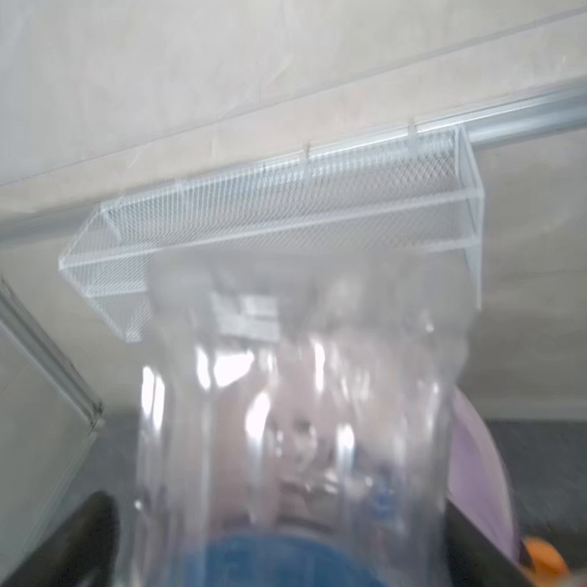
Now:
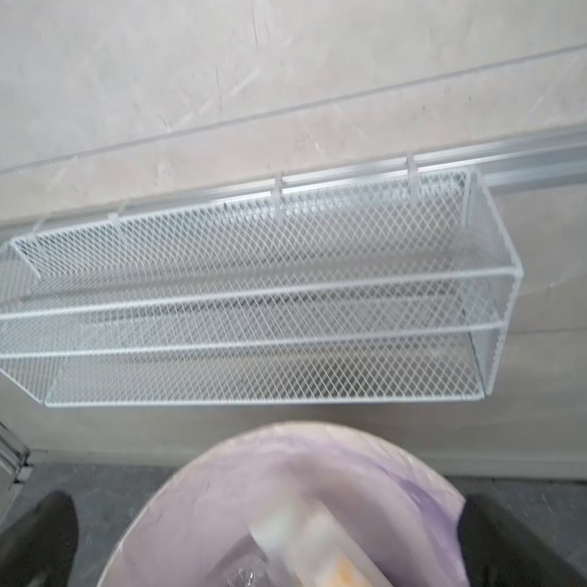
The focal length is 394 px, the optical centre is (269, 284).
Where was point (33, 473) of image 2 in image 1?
[106, 424]
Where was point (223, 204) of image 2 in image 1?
[262, 170]
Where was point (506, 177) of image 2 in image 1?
[493, 132]
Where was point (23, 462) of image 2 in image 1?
[98, 414]
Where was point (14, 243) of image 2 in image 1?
[104, 211]
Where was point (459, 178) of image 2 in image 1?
[451, 135]
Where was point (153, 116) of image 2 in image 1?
[209, 103]
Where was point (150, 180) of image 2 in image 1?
[206, 155]
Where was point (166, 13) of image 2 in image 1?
[219, 23]
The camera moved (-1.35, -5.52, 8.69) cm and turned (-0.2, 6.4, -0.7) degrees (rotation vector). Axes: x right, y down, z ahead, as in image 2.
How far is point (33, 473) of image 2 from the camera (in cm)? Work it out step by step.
Same point in image 1: (106, 424)
Lens distortion: small, but non-square pixels can throw off triangulation
Depth ≈ 70.3 cm
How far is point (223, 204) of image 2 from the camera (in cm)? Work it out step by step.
Same point in image 1: (262, 170)
Lens distortion: small, but non-square pixels can throw off triangulation
Depth ≈ 34.0 cm
